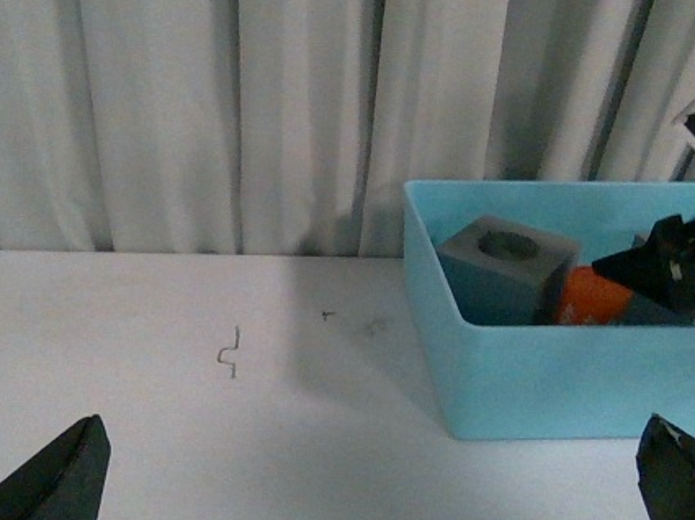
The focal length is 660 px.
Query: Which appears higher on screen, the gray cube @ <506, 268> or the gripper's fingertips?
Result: The gray cube @ <506, 268>.
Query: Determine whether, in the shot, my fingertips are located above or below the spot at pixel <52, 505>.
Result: Above.
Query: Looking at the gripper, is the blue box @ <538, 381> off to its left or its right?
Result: Right.
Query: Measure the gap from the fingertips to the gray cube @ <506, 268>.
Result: 42.0 centimeters.
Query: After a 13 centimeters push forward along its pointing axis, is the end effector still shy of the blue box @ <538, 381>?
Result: Yes.
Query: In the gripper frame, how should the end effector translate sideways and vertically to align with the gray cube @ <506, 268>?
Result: 14.7 centimeters right, 16.6 centimeters down.
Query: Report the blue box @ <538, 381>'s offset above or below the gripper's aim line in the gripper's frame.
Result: 19.7 centimeters down.
